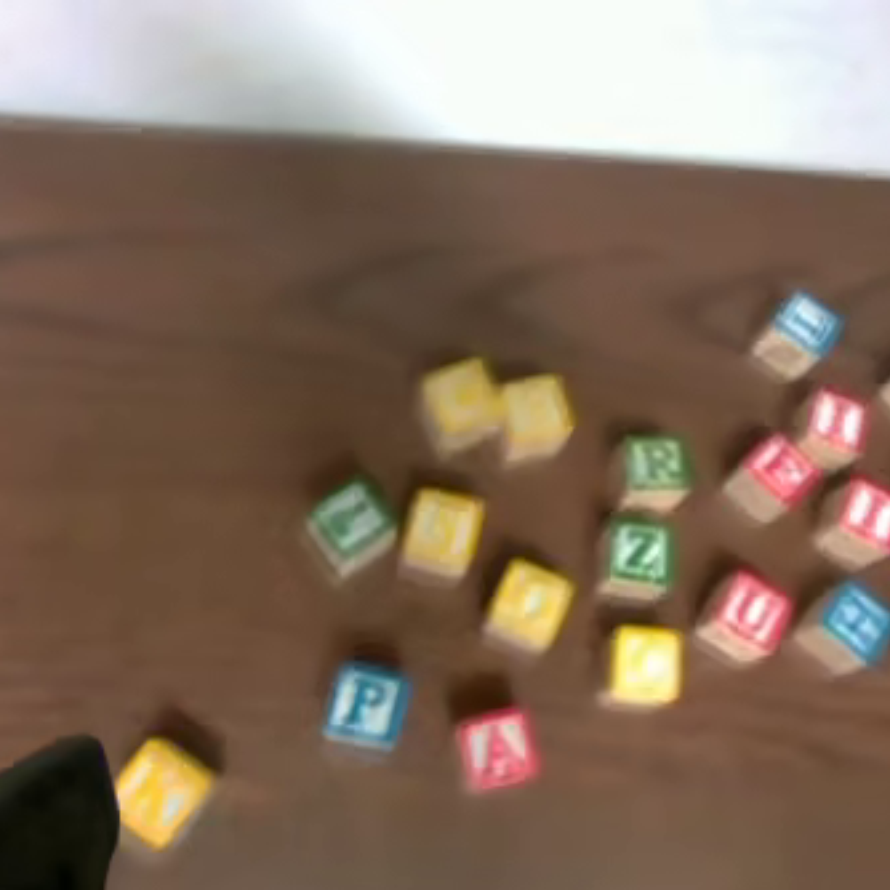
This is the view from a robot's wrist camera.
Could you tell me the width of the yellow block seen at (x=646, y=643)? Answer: 3.1 centimetres wide.
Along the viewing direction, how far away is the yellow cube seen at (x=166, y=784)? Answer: Depth: 33.8 centimetres.
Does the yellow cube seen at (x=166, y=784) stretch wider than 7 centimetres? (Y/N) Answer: N
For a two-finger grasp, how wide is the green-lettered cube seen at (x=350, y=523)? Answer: I'd put it at 3.5 centimetres.
